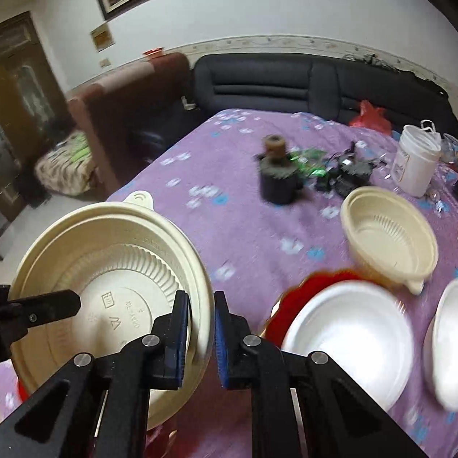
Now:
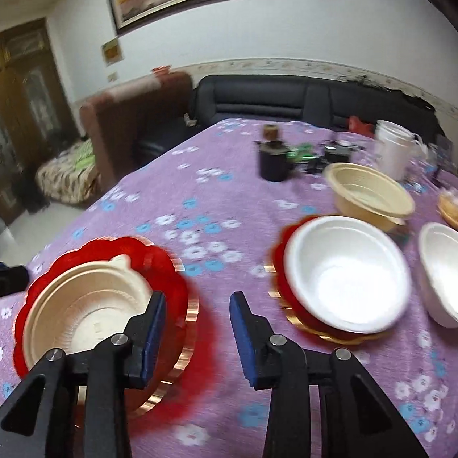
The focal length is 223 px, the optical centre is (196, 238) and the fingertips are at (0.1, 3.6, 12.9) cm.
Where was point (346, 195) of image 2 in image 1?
[362, 252]
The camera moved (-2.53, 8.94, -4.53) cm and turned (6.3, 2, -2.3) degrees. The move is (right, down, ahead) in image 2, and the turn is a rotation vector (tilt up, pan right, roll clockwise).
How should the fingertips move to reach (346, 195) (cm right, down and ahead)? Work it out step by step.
Match in image 1: (362, 252)
Lens distortion: too large to triangulate
Depth by eye ≈ 22.0 cm
Right of the camera ≈ 18.0 cm
Down from the camera ≈ -5.2 cm
Offset = (right, down, depth) − fingertips = (18.0, -5.2, 22.0) − (0.1, 3.6, 12.9) = (17.9, -8.8, 9.1) cm
Between the fingers? no
